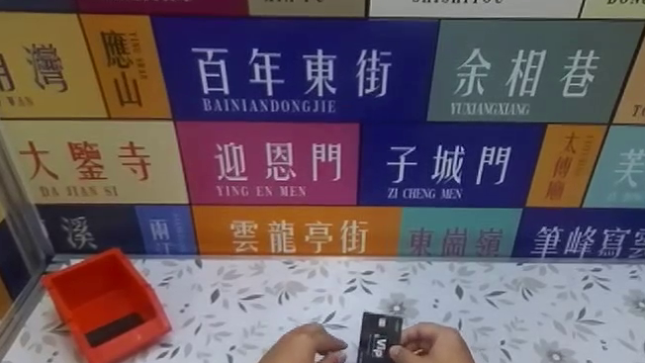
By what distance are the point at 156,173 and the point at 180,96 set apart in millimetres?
160

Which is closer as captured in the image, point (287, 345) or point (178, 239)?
point (287, 345)

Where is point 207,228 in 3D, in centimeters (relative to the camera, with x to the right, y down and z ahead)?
(-21.9, 9.1, 100.1)

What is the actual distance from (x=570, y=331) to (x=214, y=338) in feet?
1.90

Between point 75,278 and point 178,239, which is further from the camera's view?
point 178,239

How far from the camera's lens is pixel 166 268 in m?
0.95

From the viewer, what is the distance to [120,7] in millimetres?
786

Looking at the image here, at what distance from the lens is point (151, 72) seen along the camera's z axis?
0.84 m

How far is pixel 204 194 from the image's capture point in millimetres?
968

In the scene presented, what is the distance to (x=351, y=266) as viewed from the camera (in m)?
0.95

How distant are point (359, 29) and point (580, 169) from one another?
1.529 feet

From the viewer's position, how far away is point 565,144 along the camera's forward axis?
2.939ft

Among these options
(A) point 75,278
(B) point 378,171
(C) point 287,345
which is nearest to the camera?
(C) point 287,345

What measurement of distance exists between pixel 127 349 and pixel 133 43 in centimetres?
45.5

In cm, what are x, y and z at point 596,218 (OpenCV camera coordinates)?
(52.5, 7.1, 97.8)

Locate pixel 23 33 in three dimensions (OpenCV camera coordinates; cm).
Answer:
(-43.9, -21.3, 81.3)

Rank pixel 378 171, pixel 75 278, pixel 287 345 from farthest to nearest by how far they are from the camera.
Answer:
pixel 378 171, pixel 75 278, pixel 287 345

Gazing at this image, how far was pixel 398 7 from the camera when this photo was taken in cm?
76.8

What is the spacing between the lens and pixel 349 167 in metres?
0.93

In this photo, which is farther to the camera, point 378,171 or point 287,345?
point 378,171

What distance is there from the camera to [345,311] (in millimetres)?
851

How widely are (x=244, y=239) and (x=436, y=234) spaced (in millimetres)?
372

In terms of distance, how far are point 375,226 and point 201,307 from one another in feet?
1.15
